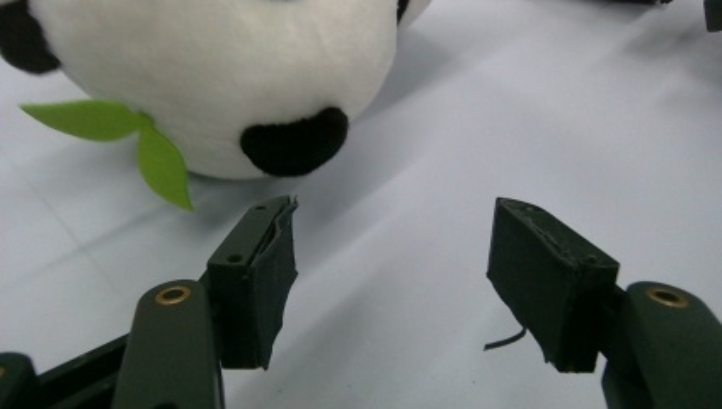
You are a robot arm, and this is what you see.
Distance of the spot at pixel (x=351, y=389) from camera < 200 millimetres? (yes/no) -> Yes.
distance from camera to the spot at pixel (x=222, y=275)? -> Approx. 69 millimetres.
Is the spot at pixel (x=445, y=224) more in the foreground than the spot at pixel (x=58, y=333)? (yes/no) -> No.
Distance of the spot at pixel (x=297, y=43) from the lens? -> Approx. 124 millimetres.
